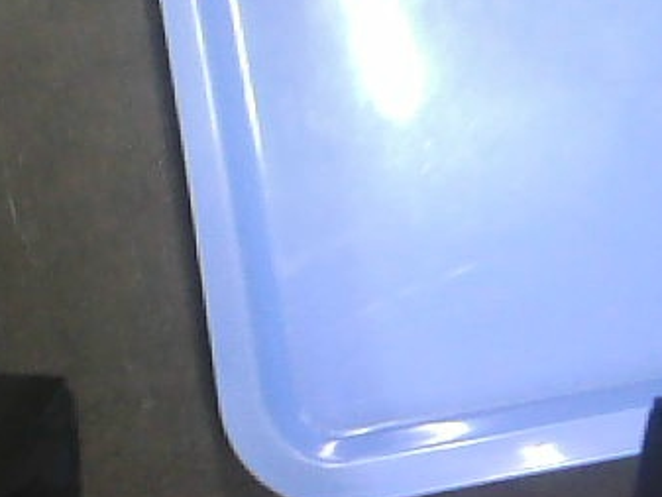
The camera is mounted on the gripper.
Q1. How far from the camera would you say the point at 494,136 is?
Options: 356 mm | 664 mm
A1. 356 mm

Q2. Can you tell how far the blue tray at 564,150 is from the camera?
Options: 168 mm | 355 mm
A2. 355 mm

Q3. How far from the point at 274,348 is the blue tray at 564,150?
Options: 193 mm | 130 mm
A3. 130 mm

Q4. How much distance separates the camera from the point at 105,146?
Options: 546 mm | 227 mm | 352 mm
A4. 352 mm

